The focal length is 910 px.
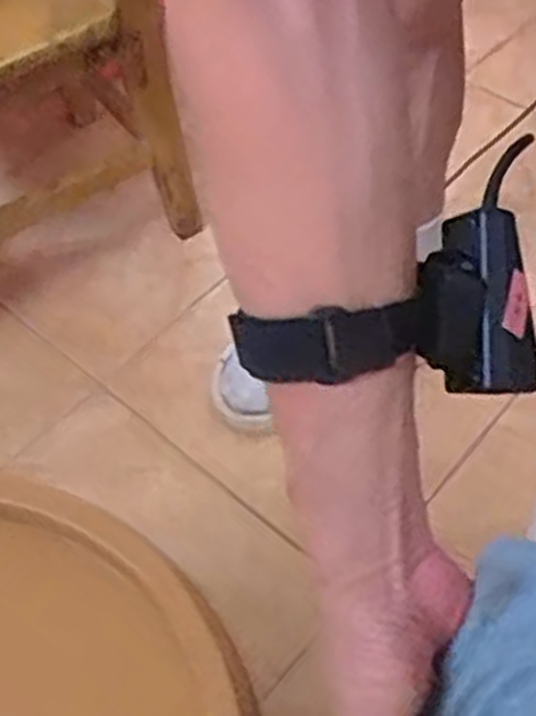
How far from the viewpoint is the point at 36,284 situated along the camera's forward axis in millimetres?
961

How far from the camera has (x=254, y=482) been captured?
82.0cm

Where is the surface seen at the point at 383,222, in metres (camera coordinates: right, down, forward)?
(0.040, -0.047, 0.314)

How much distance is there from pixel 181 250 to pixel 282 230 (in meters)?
0.674

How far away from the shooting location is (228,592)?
0.757 meters

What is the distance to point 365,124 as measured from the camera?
301 mm

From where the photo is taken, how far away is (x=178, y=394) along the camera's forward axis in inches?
33.93

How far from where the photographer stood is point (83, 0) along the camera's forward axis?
72.4 cm

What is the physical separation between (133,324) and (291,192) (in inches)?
25.31

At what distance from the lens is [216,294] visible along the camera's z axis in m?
0.913

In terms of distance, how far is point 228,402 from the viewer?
0.832 m

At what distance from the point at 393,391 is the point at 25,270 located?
70.3cm

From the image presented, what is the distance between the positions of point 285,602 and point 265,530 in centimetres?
6.5

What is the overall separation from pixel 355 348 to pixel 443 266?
0.174 ft

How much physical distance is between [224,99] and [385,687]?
0.695ft

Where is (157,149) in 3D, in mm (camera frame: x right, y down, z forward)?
(-107, -203, 872)

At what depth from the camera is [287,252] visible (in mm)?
311

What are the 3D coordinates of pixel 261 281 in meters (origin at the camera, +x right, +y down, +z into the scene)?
(-0.002, -0.027, 0.316)
